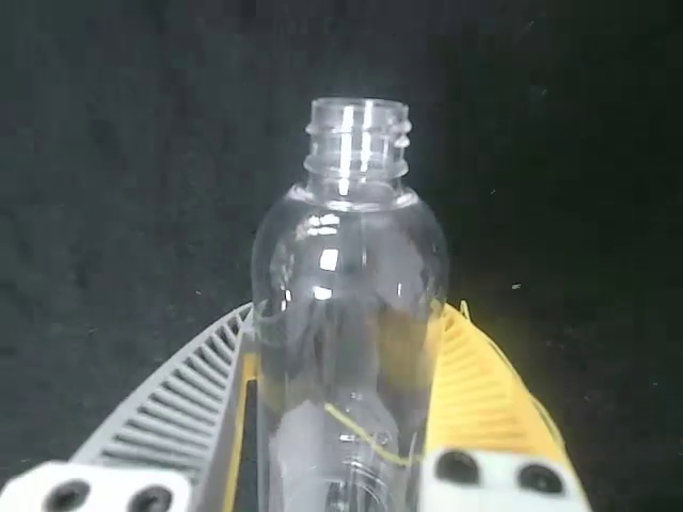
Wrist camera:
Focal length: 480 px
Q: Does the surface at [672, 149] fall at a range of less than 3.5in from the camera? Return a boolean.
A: false
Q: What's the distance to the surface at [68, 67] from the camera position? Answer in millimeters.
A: I'd say 156mm.
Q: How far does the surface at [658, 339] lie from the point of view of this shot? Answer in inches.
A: Approximately 6.0in.
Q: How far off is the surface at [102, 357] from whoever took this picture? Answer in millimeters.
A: Looks like 180mm.
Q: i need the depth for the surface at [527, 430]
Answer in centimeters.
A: 8.8cm or so.
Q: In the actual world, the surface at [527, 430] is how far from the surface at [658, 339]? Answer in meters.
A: Somewhere around 0.093m.
